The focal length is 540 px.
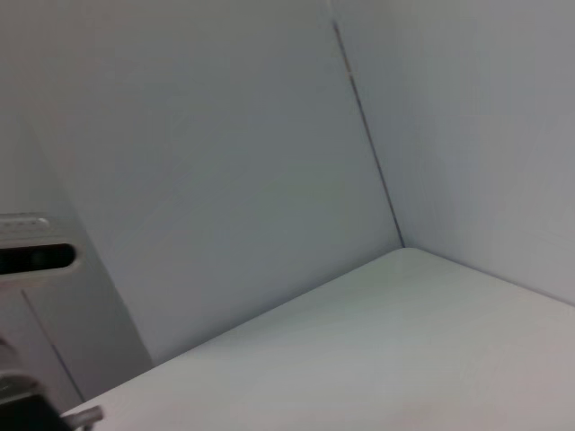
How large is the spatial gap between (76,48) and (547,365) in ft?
1.953

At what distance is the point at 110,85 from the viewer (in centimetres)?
65.6

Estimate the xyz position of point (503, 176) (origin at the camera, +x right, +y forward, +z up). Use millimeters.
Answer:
(212, 554, 41)

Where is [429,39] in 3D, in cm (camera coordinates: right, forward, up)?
(14.2, 57.5, 18.7)

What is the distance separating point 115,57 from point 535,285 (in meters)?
0.543

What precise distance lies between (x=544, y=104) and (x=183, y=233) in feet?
1.471

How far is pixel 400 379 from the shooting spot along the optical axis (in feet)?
1.706

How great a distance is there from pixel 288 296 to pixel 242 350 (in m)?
0.126

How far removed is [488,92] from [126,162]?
422 millimetres

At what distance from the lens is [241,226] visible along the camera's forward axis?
2.425 feet

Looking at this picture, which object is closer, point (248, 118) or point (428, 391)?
point (428, 391)

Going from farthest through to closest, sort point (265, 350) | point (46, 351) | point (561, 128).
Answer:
point (46, 351) > point (265, 350) > point (561, 128)

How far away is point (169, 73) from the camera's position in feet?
2.225

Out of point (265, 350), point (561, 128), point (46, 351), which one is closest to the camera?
point (561, 128)

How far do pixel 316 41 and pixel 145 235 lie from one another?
344 mm

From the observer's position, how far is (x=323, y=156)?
30.17 inches

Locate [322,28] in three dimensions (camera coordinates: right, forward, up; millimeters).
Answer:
(40, 739, 255)

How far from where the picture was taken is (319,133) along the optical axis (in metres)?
0.760

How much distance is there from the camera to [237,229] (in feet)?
2.421

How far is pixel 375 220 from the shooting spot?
2.657ft

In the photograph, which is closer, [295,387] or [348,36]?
[295,387]

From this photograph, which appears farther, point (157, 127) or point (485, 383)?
point (157, 127)

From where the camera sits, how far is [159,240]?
70.3 cm
